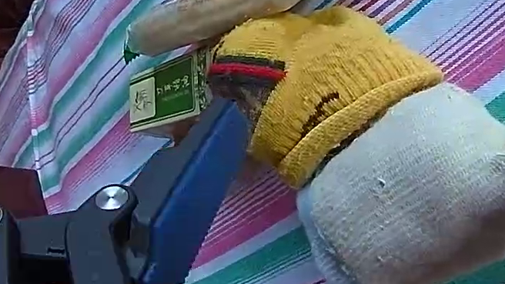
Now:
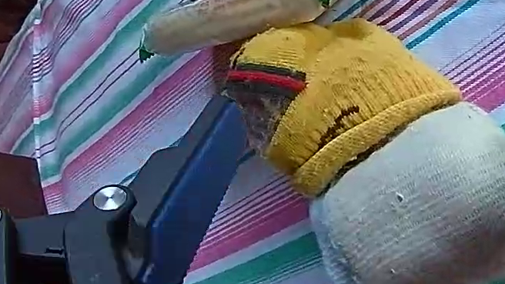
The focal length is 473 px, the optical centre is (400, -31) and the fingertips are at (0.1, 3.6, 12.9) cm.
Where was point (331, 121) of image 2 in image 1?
[312, 109]
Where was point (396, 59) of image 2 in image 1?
[375, 44]
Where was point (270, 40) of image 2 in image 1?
[248, 31]
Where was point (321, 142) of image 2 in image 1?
[303, 131]
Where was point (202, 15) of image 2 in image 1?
[181, 12]
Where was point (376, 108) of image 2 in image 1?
[356, 93]
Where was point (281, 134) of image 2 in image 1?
[263, 125]
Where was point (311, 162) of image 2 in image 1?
[294, 152]
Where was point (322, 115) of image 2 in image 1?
[302, 103]
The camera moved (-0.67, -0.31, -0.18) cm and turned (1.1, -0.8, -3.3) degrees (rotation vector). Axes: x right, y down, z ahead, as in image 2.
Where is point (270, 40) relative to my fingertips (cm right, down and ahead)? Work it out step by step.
Same point in image 1: (248, 31)
Lens distortion: too large to triangulate
Depth by eye ≈ 15.9 cm
Right of the camera ≈ -4.5 cm
Down from the camera ≈ 2.5 cm
From the fingertips = (right, down, depth) - fingertips = (-4.5, 2.5, 15.9) - (0.1, 3.6, 12.9) = (-4.6, -1.1, 3.0) cm
Would closing now pinch that exact spot? no
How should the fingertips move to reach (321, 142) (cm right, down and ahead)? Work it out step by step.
Same point in image 1: (303, 131)
Lens distortion: too large to triangulate
Depth by eye ≈ 14.5 cm
Right of the camera ≈ -2.6 cm
Down from the camera ≈ 5.6 cm
From the fingertips = (right, down, depth) - fingertips = (-2.6, 5.6, 14.5) - (0.1, 3.6, 12.9) = (-2.7, 2.0, 1.6) cm
Would closing now pinch that exact spot? no
